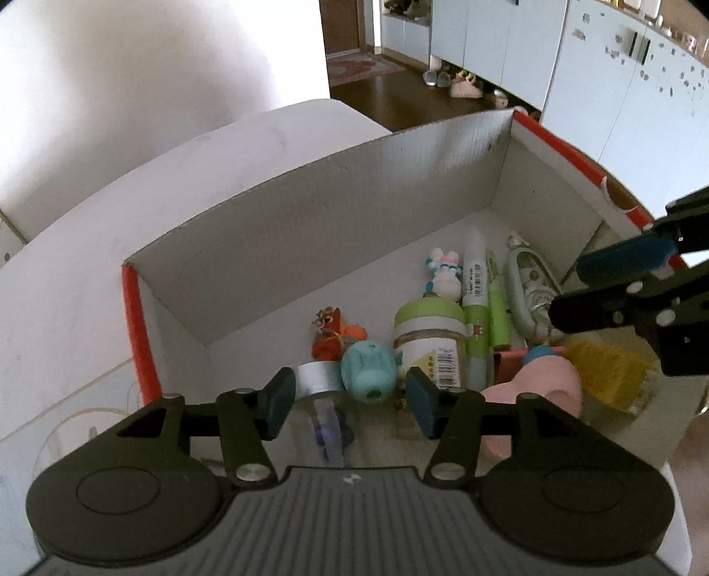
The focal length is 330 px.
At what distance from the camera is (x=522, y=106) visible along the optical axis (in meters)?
1.568

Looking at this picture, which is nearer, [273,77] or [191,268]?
[191,268]

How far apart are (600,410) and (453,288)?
147 mm

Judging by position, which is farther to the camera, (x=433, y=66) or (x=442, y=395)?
(x=433, y=66)

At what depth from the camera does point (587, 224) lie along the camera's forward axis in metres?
0.183

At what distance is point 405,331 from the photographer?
0.191 m

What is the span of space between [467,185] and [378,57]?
2754mm

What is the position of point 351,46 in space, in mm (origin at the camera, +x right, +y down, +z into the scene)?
(-14, -2155, 2299)

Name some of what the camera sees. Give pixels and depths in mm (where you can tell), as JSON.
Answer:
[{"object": "silver-capped clear bottle", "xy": [315, 377]}, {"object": "teal toy", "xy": [368, 375], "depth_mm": 151}, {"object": "green-lidded jar", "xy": [430, 328], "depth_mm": 189}, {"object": "yellow carton", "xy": [607, 377]}, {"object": "white cardboard box", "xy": [333, 231], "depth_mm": 219}]

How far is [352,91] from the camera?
193.3cm

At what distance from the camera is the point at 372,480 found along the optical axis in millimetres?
57

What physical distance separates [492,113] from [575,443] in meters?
0.221

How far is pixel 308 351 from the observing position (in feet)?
0.766

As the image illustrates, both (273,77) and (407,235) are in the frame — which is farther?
(273,77)

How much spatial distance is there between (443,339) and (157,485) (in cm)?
16.4

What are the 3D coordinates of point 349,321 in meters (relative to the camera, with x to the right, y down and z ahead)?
(-0.003, 0.019, 0.244)

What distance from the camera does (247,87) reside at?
35.92 inches

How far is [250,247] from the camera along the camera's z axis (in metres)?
0.192
